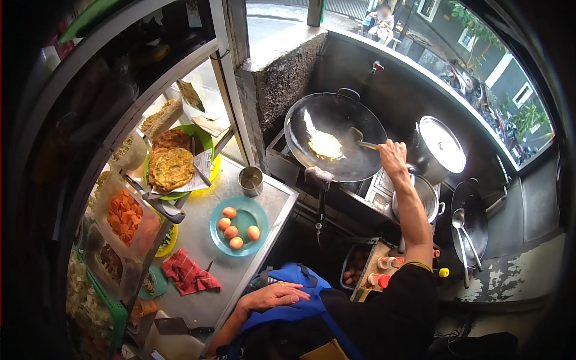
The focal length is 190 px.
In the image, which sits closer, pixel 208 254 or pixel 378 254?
pixel 208 254

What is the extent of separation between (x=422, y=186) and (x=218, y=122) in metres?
0.840

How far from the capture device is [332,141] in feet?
2.843

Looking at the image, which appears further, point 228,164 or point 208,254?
point 228,164

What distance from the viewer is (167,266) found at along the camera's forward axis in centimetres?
54.7

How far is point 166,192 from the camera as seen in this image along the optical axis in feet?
1.206

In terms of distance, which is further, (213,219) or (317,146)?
(317,146)

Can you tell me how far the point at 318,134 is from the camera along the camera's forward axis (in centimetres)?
85.8

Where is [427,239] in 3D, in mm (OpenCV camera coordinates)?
(307, 122, 319)

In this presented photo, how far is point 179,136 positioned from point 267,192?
396 mm

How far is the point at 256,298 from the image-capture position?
366 mm

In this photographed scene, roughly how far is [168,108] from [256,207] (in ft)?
1.529

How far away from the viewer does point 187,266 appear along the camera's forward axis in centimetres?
56.2

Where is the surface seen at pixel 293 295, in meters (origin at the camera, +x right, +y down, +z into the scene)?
(0.006, 0.250, 0.364)

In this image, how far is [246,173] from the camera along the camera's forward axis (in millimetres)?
687

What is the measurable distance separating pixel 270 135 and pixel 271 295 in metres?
0.665

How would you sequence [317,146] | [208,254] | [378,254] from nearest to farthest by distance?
[208,254]
[378,254]
[317,146]

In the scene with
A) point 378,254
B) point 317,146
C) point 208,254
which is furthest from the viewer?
point 317,146

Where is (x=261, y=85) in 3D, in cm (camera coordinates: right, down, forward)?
(-9.9, -34.0, 55.7)

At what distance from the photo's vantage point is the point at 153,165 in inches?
14.77

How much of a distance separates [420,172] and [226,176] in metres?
0.868

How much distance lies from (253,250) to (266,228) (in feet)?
0.310

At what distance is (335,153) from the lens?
847mm
